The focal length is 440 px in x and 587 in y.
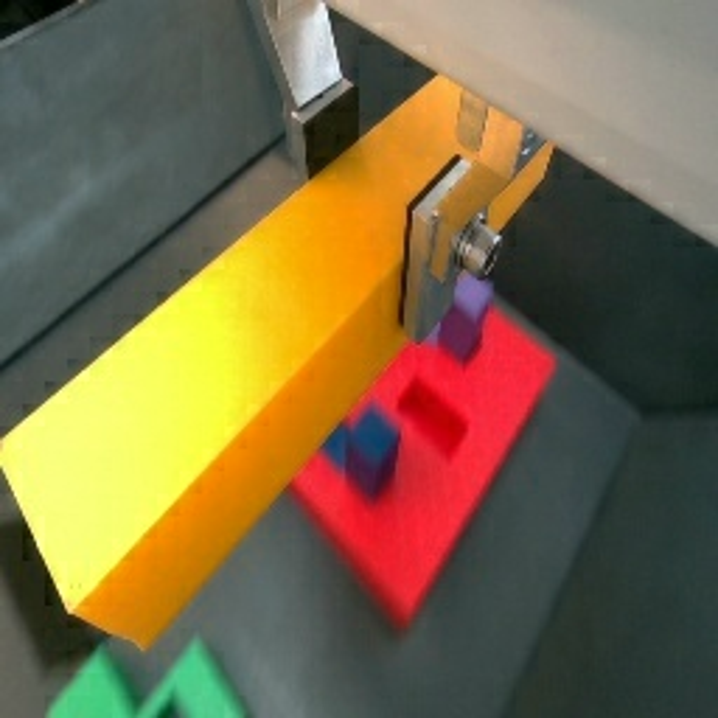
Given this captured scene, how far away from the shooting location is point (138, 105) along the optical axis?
1.780 feet

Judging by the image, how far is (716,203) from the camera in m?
0.056

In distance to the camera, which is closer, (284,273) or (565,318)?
(284,273)

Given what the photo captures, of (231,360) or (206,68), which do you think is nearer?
(231,360)

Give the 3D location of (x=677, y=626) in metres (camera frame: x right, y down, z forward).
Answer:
(0.229, 0.141, 0.305)

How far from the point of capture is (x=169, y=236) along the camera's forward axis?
564 millimetres

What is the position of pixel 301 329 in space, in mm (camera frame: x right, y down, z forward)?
(-13, -6, 116)

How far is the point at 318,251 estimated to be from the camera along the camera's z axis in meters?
0.130

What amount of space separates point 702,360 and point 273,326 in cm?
43.0

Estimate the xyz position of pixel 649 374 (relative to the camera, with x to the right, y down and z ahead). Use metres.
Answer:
(0.294, 0.012, 0.427)

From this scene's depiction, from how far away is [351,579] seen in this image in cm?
38.8

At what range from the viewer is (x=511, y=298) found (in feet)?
1.652

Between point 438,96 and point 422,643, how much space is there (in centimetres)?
32.4

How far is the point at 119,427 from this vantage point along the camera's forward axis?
103mm

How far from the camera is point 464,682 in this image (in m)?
0.353

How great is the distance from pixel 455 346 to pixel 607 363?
0.581ft

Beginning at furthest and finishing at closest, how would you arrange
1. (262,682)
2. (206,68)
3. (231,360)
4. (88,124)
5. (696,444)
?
1. (206,68)
2. (88,124)
3. (696,444)
4. (262,682)
5. (231,360)

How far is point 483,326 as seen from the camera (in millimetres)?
433

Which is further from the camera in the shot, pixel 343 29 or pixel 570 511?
pixel 343 29

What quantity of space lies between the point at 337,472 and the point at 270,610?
106 millimetres

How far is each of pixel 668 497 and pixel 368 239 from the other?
14.86 inches

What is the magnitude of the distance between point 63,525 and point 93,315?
0.486m

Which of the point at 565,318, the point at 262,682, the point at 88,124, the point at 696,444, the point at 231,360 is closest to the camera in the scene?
the point at 231,360
